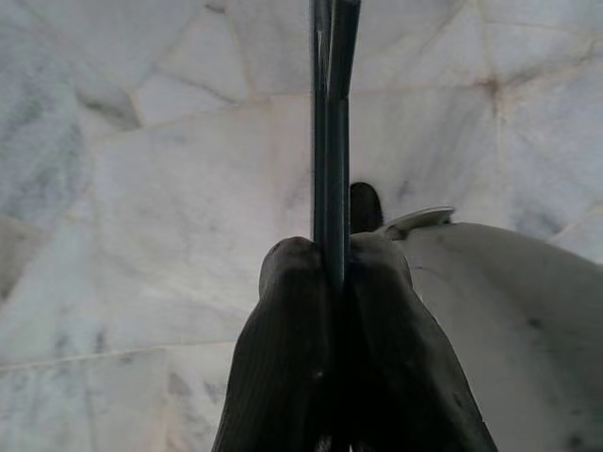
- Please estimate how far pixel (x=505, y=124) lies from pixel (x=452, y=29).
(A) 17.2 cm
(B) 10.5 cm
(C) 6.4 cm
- A
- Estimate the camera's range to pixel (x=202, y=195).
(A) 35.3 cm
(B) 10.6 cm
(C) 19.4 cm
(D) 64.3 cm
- D
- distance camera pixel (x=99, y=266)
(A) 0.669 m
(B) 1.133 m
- A
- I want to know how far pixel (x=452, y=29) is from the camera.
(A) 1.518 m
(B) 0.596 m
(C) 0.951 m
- B
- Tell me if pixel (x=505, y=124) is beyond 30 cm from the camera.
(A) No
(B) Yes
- B
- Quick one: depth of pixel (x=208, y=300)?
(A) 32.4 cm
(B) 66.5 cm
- B
